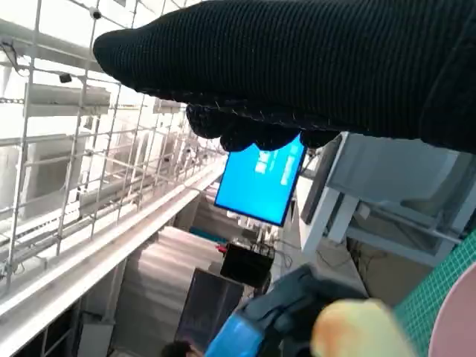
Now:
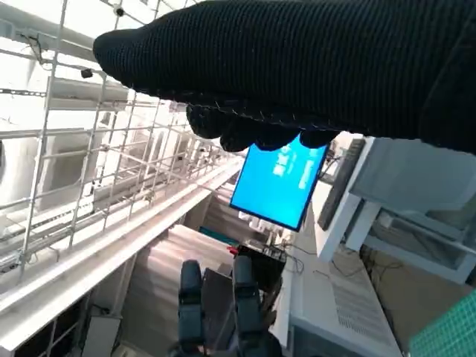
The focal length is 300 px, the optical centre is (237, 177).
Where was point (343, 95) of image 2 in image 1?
on the gripper
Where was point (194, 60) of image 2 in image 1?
on the gripper
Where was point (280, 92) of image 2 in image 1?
on the gripper
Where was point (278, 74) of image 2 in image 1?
on the gripper
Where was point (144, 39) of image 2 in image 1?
on the gripper
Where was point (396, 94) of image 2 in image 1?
on the gripper
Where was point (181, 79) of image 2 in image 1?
on the gripper
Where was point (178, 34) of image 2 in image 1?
on the gripper
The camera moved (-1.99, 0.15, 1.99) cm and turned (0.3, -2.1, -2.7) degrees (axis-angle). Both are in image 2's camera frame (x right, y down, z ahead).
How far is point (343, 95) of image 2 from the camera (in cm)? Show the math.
Same point in image 1: it moves with the camera, so can't triangulate
Estimated depth: about 5.8 cm
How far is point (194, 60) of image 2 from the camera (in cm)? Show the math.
Same point in image 1: it moves with the camera, so can't triangulate
Estimated depth: about 6.7 cm
